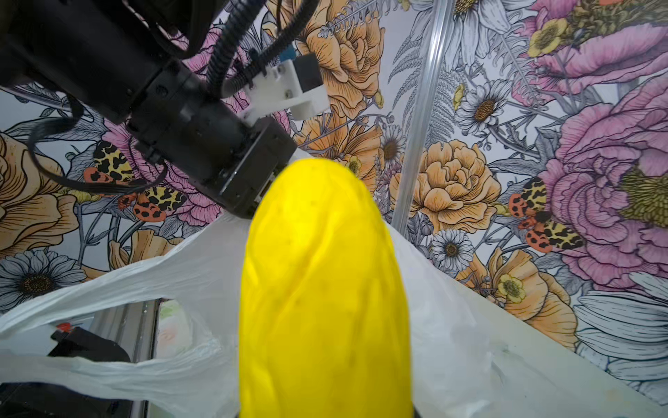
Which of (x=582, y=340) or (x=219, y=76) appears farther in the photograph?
(x=582, y=340)

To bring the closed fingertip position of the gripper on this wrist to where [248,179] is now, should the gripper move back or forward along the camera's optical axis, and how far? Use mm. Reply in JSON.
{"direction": "forward", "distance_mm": 65}

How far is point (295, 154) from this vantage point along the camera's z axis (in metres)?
0.182

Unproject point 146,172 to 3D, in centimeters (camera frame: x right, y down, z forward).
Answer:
(-34.4, -8.7, 44.4)

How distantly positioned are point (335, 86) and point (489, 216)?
1.638ft

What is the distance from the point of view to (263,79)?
0.604 feet

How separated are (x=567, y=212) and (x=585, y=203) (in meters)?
0.029

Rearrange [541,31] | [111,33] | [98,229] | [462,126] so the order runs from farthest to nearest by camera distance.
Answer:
[462,126] → [541,31] → [98,229] → [111,33]

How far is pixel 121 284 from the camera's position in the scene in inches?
6.70

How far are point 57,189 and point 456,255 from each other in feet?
2.949

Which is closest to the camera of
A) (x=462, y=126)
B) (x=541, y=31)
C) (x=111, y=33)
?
(x=111, y=33)

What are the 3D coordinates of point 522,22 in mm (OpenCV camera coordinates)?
(428, -408, 514)

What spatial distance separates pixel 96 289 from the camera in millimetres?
163

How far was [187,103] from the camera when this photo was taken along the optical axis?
14.6 centimetres

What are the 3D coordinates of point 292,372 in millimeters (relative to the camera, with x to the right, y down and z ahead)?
(-8, 34, 56)

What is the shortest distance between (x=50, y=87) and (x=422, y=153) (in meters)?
0.788

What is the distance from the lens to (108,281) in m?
0.166

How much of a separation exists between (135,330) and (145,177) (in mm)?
262

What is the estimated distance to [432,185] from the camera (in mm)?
738

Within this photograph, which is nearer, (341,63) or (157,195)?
(157,195)

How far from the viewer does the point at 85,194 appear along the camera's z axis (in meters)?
0.411

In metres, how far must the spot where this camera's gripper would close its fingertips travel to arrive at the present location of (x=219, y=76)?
0.154

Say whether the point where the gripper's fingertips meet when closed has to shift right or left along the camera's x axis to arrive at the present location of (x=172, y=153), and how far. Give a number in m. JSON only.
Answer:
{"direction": "left", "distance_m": 0.101}

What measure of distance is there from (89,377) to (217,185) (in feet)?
0.523

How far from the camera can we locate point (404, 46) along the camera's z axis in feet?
2.060

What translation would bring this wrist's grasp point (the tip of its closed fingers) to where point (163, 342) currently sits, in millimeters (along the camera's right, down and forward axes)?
(-280, 143, 306)
